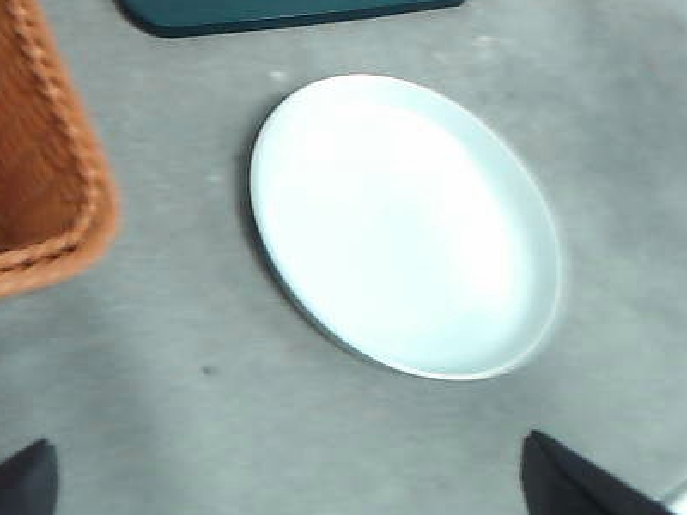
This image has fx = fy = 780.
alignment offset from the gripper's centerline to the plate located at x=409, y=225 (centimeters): 6 to the right, then 6 down
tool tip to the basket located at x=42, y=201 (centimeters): 23
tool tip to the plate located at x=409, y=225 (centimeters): 32
